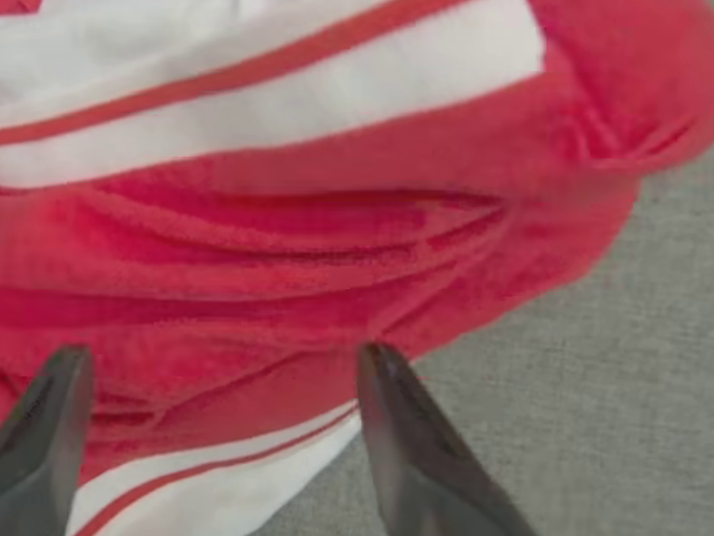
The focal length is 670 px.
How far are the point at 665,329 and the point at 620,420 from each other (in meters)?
0.024

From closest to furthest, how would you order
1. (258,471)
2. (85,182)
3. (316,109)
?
(316,109), (85,182), (258,471)

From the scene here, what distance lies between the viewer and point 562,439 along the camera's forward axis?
16.9 centimetres

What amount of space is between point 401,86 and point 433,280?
36mm

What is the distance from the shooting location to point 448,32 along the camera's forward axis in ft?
0.277

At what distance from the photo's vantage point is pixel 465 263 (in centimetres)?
11.5

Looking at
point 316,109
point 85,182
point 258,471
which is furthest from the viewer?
point 258,471

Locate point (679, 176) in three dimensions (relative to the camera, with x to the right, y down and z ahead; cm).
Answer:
(7.6, -2.2, 18.4)

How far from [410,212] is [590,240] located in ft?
0.154

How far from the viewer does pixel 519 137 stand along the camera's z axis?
90mm

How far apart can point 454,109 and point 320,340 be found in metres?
0.045

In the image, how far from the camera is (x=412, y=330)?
0.128 meters

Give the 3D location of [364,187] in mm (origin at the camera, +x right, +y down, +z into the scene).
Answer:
(1, -11, 99)

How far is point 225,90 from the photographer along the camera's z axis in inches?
3.92

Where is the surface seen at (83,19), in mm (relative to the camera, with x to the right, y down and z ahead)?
(-48, -44, 113)

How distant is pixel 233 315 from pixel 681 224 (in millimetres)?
120

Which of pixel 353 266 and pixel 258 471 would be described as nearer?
pixel 353 266

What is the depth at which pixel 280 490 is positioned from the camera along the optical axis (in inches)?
6.21

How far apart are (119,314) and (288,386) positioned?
0.120 feet

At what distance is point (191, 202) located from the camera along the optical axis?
110 mm

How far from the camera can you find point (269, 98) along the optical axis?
0.095m

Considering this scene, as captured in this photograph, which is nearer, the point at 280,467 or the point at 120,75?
the point at 120,75

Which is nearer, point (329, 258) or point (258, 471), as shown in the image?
point (329, 258)
